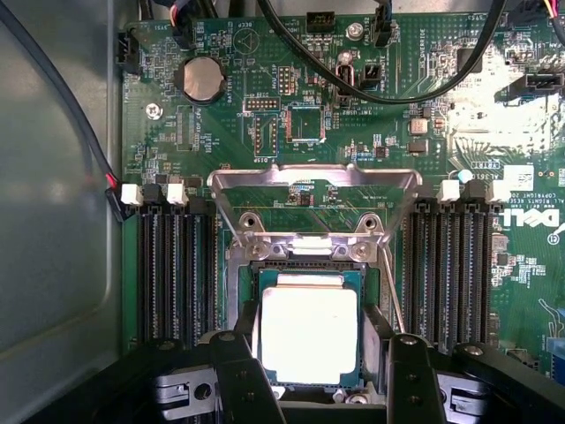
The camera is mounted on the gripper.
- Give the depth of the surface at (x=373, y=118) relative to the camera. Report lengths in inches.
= 6.3
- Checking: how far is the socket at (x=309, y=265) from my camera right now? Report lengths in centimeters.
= 15.8
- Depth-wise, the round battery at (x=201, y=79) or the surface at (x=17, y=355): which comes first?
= surface at (x=17, y=355)
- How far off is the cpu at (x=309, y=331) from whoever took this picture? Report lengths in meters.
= 0.147
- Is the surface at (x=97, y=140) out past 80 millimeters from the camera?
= Yes
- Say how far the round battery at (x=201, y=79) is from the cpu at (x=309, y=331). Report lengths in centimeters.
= 12.3
